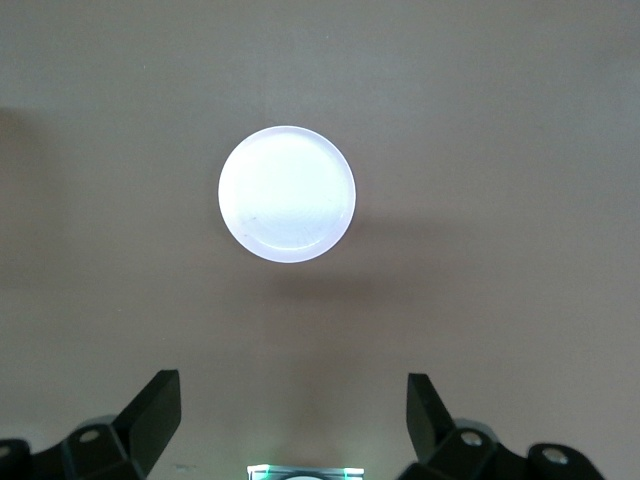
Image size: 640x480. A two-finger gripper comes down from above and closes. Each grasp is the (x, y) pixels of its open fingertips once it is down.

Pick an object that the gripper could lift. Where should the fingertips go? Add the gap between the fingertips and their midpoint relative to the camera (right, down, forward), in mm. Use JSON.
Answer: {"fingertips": [[207, 199], [246, 198]], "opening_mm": 55, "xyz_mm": [-133, -59, 537]}

